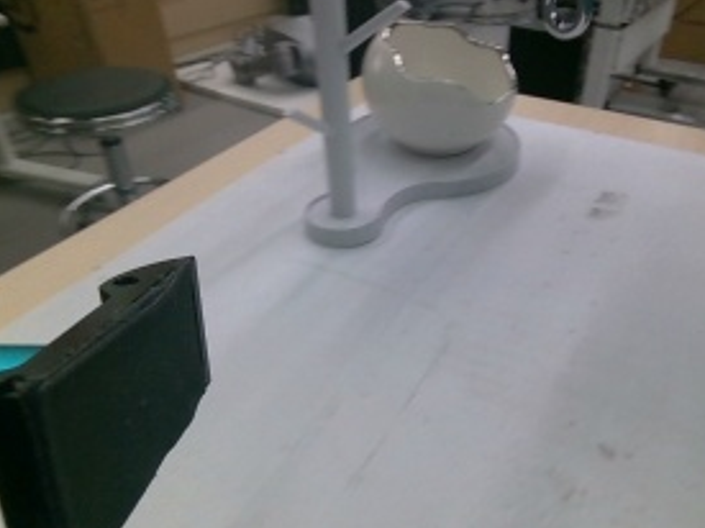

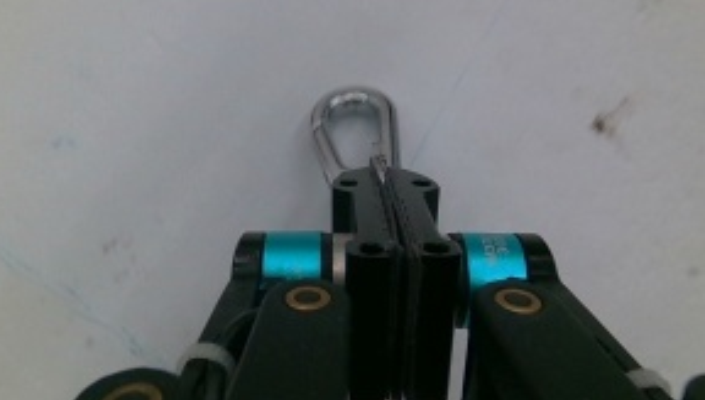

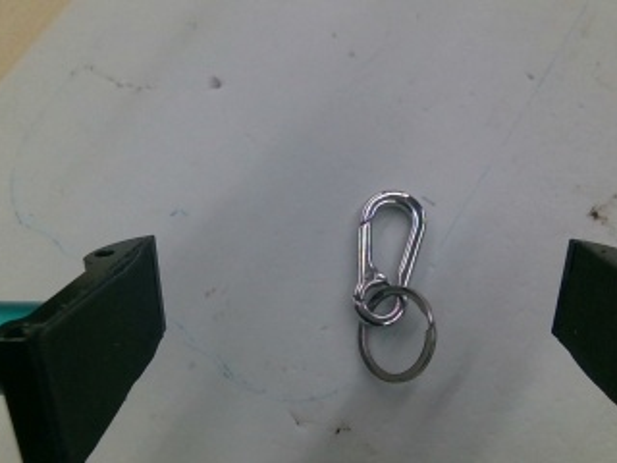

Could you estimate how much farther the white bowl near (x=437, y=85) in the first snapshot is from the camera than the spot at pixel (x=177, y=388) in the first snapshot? 13.1 inches.
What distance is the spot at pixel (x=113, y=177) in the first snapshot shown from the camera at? 54.3 inches.
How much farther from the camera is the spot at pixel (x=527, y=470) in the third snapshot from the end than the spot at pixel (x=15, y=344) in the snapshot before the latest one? 4.5 inches.
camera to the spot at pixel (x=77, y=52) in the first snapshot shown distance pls 77.0 inches.
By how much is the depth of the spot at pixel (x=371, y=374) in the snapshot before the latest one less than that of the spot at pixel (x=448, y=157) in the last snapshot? 2.8 inches.
